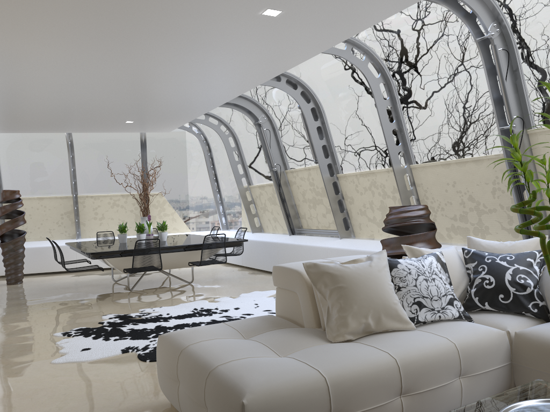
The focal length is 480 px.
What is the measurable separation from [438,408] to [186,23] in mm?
3490

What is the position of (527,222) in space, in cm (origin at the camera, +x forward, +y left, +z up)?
(178, -94, -6)

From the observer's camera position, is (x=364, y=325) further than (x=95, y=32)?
No

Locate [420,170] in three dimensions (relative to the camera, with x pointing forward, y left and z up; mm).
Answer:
(5934, -1810, 438)

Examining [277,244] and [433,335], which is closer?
[433,335]

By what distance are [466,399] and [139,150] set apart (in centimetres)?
951

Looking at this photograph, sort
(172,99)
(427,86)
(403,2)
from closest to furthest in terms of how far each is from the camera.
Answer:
(403,2) → (427,86) → (172,99)

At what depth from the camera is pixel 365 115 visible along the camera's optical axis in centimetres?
653

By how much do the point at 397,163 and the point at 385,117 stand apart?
0.59 m

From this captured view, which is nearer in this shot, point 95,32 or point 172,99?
point 95,32

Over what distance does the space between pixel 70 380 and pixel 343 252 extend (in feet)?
13.8

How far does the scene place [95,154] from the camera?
1071 centimetres

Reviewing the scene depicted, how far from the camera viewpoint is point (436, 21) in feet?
16.0

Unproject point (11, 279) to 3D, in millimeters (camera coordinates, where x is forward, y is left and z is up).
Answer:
(9105, 5036, -1412)

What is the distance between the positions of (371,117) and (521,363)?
4.15 metres

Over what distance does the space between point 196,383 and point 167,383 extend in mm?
541

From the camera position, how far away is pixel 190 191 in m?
11.5

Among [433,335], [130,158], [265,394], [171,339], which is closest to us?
[265,394]

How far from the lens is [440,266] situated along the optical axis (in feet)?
11.0

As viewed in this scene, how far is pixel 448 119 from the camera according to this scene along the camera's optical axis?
542 centimetres

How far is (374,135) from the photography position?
652 cm

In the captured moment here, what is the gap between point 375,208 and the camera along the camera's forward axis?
22.6 ft

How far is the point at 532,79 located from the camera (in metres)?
4.48
